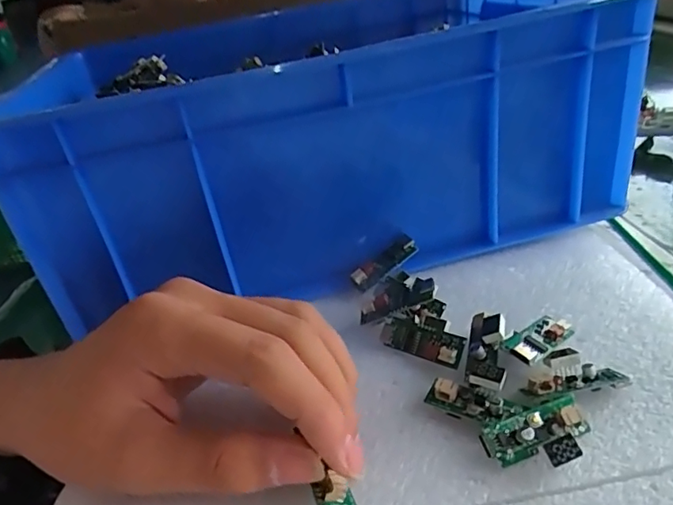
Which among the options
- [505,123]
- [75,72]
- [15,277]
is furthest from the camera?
[15,277]

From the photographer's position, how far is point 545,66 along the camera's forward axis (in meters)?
0.262

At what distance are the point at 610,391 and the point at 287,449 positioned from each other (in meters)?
0.124

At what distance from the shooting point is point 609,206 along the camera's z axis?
0.321 m

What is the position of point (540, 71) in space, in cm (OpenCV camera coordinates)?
(10.0, -8.9, 26.5)

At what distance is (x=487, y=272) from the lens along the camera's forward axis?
292mm

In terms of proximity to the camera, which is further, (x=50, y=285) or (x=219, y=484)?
(x=50, y=285)

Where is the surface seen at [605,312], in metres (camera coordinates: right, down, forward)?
(0.124, 0.027, 0.247)

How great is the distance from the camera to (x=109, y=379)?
182 millimetres

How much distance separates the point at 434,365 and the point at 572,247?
0.398 feet

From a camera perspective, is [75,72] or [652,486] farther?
[75,72]

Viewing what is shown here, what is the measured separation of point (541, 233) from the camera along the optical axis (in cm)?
30.7

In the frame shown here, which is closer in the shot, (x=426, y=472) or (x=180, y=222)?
(x=426, y=472)

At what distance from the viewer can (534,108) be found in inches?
11.68

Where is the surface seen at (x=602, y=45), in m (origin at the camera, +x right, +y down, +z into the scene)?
(0.131, -0.102, 0.265)

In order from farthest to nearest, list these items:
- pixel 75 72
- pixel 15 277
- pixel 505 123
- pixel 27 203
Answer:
1. pixel 15 277
2. pixel 75 72
3. pixel 505 123
4. pixel 27 203

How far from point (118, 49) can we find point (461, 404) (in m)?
0.370

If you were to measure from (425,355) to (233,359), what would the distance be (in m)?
0.096

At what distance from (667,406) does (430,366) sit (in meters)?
0.088

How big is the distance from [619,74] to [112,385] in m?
0.281

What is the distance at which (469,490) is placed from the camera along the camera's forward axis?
0.588 ft

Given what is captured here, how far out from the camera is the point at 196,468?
0.559 feet

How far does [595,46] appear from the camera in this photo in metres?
0.258
